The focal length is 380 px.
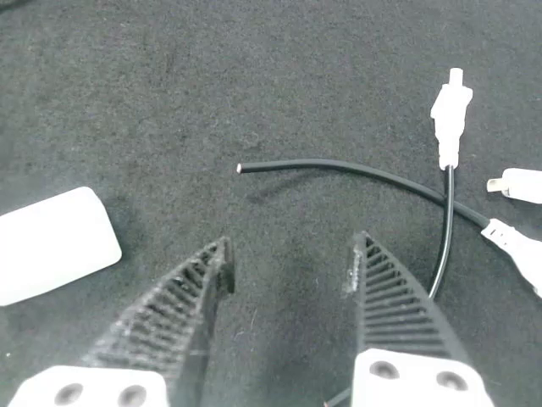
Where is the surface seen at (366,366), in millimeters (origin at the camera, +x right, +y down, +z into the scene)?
(20, 34, 77)

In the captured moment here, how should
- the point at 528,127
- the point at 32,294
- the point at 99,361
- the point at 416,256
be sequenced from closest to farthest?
the point at 99,361
the point at 32,294
the point at 416,256
the point at 528,127

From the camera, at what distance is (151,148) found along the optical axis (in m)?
0.186

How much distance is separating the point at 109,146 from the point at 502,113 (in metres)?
0.214

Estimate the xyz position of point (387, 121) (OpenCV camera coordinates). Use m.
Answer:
(0.066, -0.041, 0.209)

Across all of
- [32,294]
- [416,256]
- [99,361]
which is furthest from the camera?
[416,256]

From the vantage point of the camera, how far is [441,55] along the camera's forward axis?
0.230 meters

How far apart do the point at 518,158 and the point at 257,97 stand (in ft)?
0.480

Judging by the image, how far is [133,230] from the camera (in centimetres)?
17.1

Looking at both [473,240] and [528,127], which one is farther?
[528,127]

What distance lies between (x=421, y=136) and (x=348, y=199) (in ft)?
0.190

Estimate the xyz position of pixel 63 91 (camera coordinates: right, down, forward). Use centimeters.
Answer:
(-10.0, -5.3, 19.1)

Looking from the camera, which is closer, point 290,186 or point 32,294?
point 32,294

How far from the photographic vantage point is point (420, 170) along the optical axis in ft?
0.657

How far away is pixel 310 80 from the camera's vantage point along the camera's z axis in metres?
0.212

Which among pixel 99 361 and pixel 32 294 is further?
pixel 32 294

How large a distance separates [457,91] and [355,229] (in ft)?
0.291

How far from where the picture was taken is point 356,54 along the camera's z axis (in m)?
0.222

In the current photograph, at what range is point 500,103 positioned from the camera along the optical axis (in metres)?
0.223

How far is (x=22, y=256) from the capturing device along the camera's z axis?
14.7 cm

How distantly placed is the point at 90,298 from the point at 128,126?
0.082m

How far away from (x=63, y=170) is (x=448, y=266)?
0.185m

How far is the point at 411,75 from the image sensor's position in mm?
222
